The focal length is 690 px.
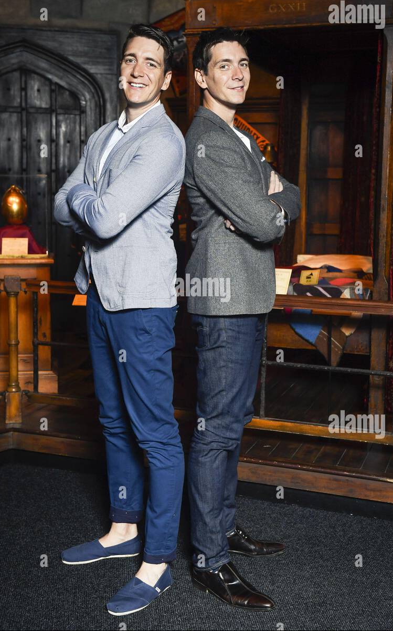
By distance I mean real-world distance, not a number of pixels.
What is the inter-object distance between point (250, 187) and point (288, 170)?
375 cm

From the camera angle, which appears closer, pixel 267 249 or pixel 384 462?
pixel 267 249

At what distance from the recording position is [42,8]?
6.64 m

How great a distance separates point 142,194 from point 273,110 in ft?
15.3

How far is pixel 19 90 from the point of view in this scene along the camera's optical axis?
675 centimetres

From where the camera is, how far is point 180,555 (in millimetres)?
2847

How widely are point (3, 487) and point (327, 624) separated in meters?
1.89

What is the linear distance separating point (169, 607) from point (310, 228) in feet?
15.2

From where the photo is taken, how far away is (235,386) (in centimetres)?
245

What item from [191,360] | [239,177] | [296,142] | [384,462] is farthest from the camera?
[296,142]

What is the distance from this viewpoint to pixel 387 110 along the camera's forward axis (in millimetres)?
3644

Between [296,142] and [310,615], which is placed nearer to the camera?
[310,615]

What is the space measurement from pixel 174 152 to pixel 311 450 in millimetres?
2009

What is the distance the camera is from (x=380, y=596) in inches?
101

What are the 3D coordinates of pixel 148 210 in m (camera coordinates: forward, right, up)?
(2.36, -0.17, 0.36)

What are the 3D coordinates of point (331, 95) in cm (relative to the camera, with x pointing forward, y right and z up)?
(620, 122, 199)

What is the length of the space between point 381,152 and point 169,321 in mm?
1871

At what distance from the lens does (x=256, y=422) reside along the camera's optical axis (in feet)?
11.7

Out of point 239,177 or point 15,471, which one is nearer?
point 239,177

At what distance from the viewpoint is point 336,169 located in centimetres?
637

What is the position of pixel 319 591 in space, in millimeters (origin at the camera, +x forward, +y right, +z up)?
(2587, 464, -1039)

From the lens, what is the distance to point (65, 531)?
3052mm

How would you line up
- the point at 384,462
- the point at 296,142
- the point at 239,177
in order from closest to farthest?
1. the point at 239,177
2. the point at 384,462
3. the point at 296,142
